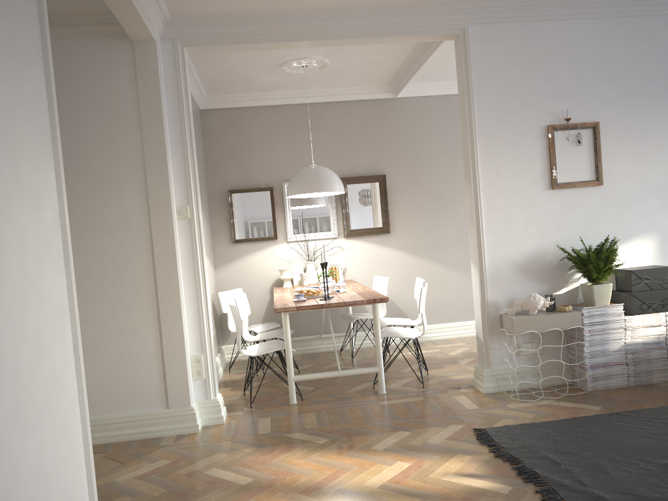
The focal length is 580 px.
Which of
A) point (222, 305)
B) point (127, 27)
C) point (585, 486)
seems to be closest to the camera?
point (585, 486)

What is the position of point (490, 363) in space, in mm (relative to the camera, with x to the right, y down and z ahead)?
(1146, 763, 4243)

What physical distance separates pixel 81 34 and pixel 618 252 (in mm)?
3924

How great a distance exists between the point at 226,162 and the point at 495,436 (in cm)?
400

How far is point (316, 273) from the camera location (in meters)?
6.14

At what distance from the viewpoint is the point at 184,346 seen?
153 inches

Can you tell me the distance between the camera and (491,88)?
4.19m

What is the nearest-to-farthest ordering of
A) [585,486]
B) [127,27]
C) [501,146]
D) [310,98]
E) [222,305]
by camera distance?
[585,486]
[127,27]
[501,146]
[222,305]
[310,98]

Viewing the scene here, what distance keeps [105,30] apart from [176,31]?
0.45 metres

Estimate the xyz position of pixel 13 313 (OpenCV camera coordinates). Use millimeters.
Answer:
(-792, 133, 1429)

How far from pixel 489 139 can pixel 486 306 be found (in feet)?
4.00

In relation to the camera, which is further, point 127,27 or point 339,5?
point 339,5

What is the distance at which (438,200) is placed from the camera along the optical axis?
635 centimetres

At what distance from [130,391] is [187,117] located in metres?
1.89

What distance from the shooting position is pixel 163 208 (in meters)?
3.84

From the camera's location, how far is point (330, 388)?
472 cm

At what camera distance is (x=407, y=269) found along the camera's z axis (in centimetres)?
634

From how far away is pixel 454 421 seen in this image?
3670 millimetres

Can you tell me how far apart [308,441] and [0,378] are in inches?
95.4

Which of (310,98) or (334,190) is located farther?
(310,98)

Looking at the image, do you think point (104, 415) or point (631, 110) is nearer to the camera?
point (104, 415)

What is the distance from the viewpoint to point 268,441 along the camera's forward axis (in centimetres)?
360

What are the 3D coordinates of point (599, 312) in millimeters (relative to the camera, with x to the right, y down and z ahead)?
(1861, 372, 4050)
